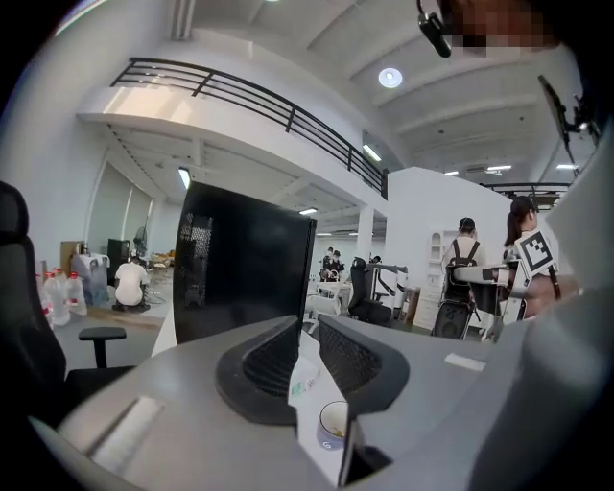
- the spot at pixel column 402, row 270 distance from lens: 264.0 centimetres.
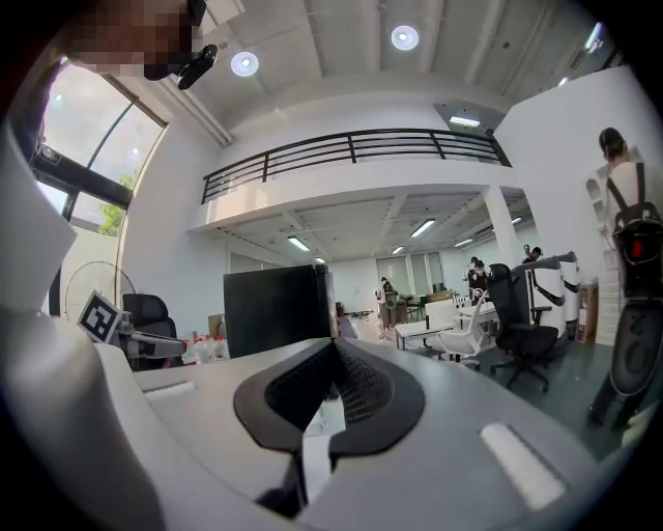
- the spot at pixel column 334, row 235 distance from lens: 448.9 centimetres.
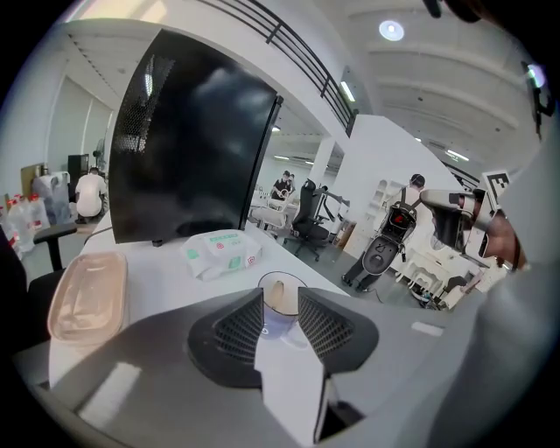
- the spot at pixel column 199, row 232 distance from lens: 34.2 centimetres.
